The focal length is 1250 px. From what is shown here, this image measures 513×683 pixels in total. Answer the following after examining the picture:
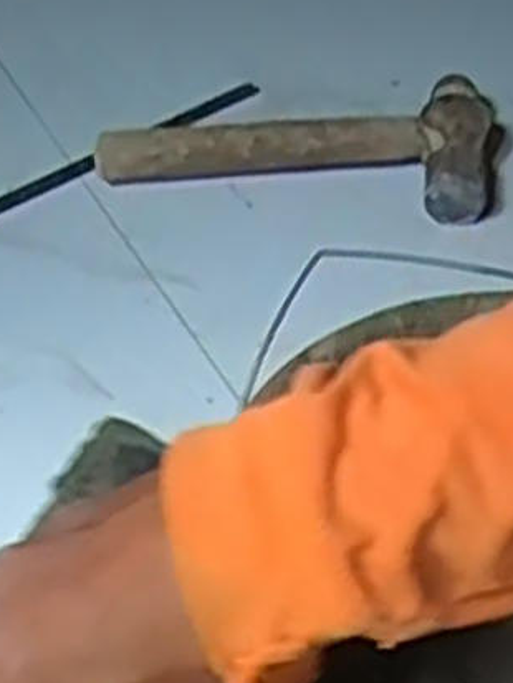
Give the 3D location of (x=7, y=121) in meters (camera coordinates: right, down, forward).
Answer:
(-0.200, -0.177, 1.021)

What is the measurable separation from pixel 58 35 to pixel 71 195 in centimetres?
23.1

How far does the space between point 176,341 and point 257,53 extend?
1.178ft

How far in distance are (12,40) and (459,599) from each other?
0.891 meters

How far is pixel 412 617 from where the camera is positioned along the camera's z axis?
0.303 metres

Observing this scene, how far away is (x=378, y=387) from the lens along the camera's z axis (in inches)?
12.11

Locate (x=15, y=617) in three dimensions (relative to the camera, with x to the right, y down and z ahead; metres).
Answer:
(-0.061, 0.070, 0.318)

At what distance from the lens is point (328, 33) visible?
3.641 feet

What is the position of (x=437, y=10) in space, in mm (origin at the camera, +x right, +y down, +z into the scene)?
(161, -292, 1103)

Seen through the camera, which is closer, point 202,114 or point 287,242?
point 287,242

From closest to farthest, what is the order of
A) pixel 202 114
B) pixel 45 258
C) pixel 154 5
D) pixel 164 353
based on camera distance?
pixel 164 353, pixel 45 258, pixel 202 114, pixel 154 5

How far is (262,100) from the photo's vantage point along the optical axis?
1.010m

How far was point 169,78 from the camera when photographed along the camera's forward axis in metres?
1.036

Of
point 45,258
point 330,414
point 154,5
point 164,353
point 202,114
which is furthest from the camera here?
point 154,5

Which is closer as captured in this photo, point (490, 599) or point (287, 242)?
point (490, 599)

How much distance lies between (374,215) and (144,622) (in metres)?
0.607

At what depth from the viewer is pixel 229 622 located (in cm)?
30.1

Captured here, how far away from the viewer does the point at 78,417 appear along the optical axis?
0.776 meters

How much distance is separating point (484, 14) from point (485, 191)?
0.300 metres

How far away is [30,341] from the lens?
835 mm

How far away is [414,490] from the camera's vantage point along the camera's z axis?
289 millimetres

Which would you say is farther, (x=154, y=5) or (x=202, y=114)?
(x=154, y=5)
